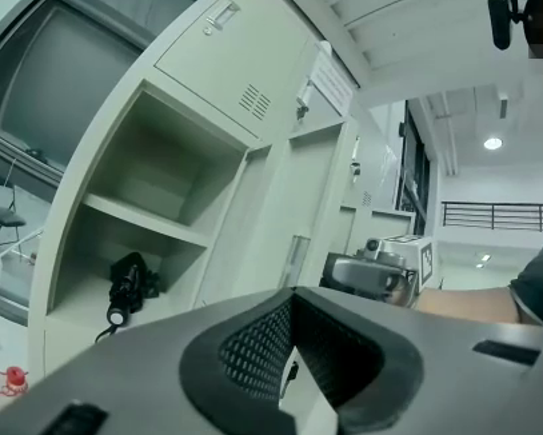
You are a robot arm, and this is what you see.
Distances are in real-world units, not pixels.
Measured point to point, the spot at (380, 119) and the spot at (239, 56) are 2.045 meters apart.
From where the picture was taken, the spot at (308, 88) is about 0.502 meters away.
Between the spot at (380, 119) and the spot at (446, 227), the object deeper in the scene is the spot at (446, 227).
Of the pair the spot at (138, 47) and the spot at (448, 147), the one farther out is the spot at (448, 147).
